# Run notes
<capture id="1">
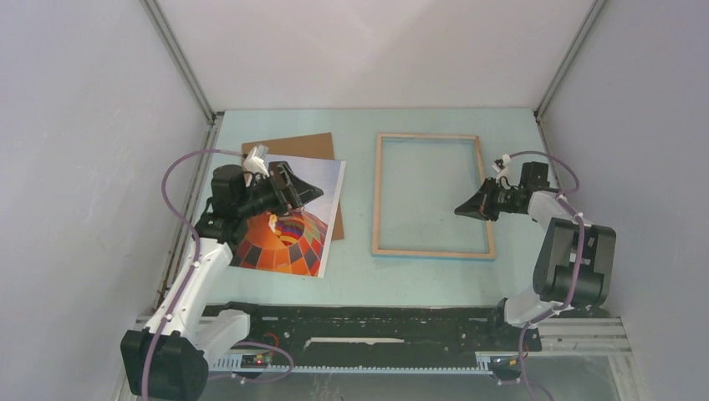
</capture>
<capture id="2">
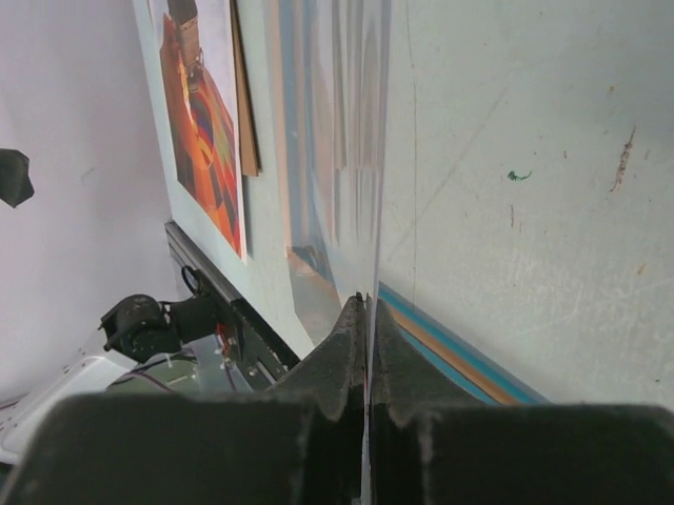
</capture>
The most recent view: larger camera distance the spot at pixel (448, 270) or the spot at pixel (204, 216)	The spot at pixel (204, 216)
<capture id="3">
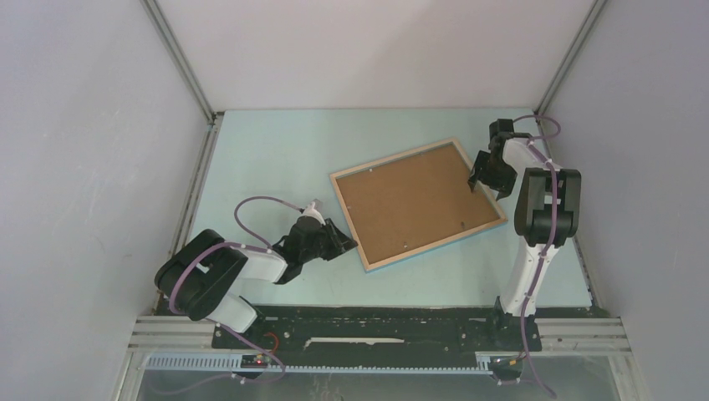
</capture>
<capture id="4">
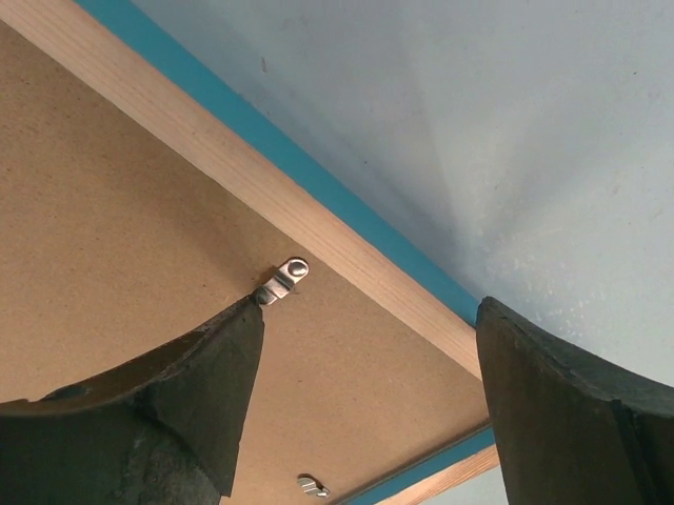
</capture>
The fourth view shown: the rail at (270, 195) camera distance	128 mm
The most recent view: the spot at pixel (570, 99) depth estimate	121 mm
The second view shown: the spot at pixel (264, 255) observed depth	493 mm
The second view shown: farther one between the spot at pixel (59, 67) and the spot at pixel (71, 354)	The spot at pixel (71, 354)
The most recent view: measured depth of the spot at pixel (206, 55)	121 mm
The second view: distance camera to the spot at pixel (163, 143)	774 mm
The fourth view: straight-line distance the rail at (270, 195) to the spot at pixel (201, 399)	57 mm
